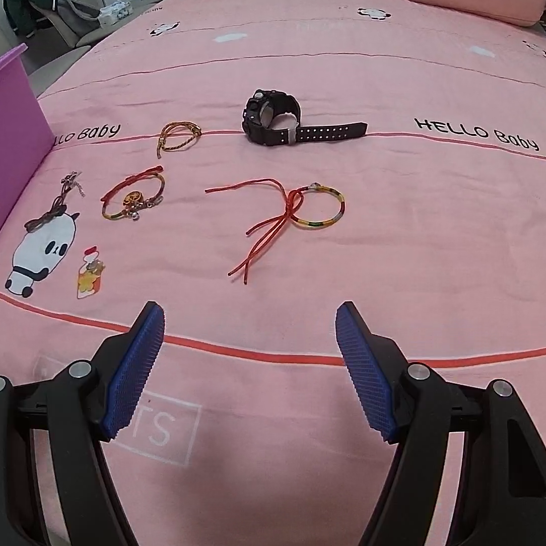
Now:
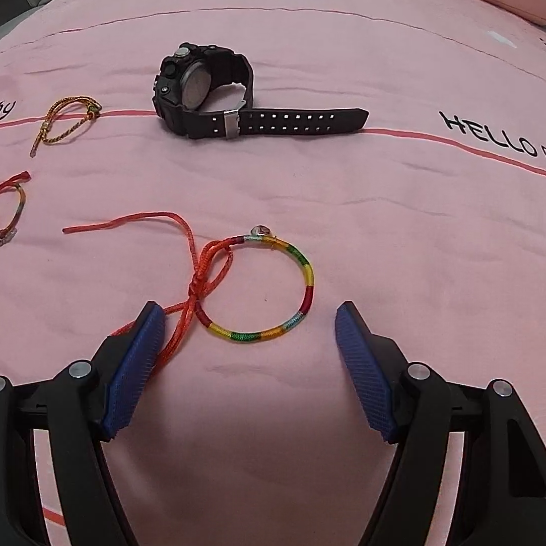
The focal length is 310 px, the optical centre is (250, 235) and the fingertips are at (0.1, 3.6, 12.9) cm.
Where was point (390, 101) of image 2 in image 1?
[382, 115]
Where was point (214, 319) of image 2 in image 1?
[300, 218]
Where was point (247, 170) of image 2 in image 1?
[304, 160]
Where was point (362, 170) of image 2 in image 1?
[365, 155]
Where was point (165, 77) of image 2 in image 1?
[251, 110]
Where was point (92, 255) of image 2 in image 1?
[227, 201]
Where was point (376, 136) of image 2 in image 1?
[372, 137]
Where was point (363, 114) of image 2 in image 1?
[364, 125]
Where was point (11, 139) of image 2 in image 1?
[130, 149]
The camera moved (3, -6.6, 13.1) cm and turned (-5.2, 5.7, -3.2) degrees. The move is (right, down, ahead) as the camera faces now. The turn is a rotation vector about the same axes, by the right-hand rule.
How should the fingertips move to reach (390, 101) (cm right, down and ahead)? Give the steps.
Match in image 1: (382, 115)
Lens distortion: too large to triangulate
Estimated depth ≈ 19.4 cm
Right of the camera ≈ 10.2 cm
Down from the camera ≈ -9.8 cm
From the fingertips = (right, down, depth) - fingertips = (10.2, -9.8, 19.4) - (0.1, 3.6, 12.9) = (10.1, -13.4, 6.5) cm
Is that point where the fingertips would close? no
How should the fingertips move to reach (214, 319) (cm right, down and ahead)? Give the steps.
Match in image 1: (300, 218)
Lens distortion: small
Without the rotation = (300, 218) rotated by (5.2, -5.7, 3.2) degrees = (271, 192)
Disparity in y = 192 - 319 = -127 px
Pixels from centre = 192 - 235 = -43 px
Depth = (focal length * move down - pixels from centre * move ahead) / disparity = (310 * (-6.6) - (-43) * 13.1) / (-127) = (-2046 - (-563.3)) / (-127) = -1482.7 / (-127) = 11.7 cm
Right of the camera = (x - centre x) * depth / focal length = (214 - 250) * 11.7 / 310 = -1.4 cm
Down from the camera = (y - centre y) * depth / focal length = (319 - 235) * 11.7 / 310 = 3.2 cm
From the fingertips = (right, down, depth) - fingertips = (-1.4, 3.2, 11.7) - (0.1, 3.6, 12.9) = (-1.5, -0.4, -1.2) cm
Is that point where the fingertips would close? yes
